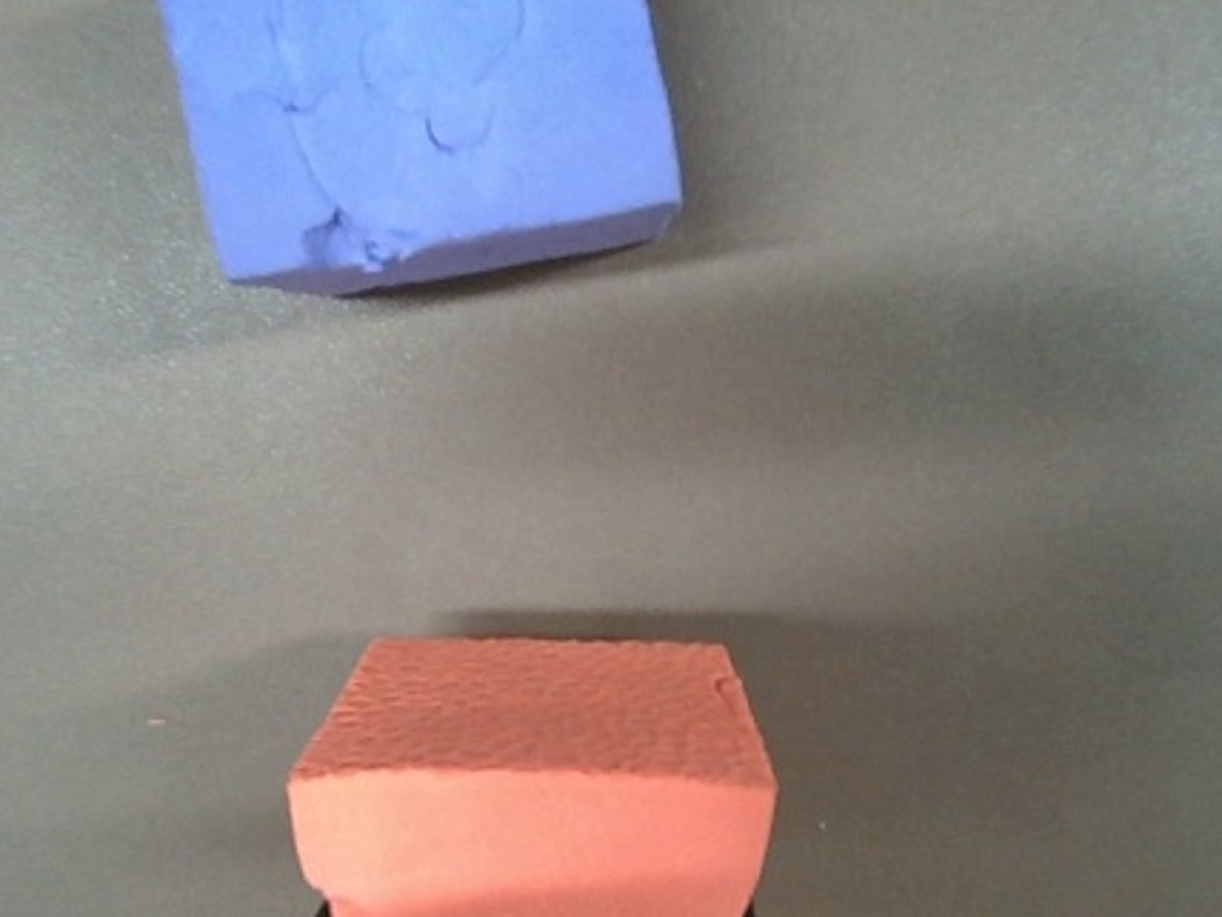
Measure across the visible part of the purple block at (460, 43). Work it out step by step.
Actual size ≈ 5.9 cm
Edges: (183, 93), (646, 11)
Size in pixels = √((646 - 183)² + (93 - 11)²) = 470 px
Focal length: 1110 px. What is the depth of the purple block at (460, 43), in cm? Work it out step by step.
Depth = focal length · actual size / size in pixels = 1110 · 5.9 / 470 = 13.9 cm
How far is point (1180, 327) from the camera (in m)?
0.203
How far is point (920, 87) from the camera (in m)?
0.194
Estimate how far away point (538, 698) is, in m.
0.160
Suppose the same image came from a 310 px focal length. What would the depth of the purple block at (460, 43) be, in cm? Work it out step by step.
Depth = focal length · actual size / size in pixels = 310 · 5.9 / 470 = 3.9 cm
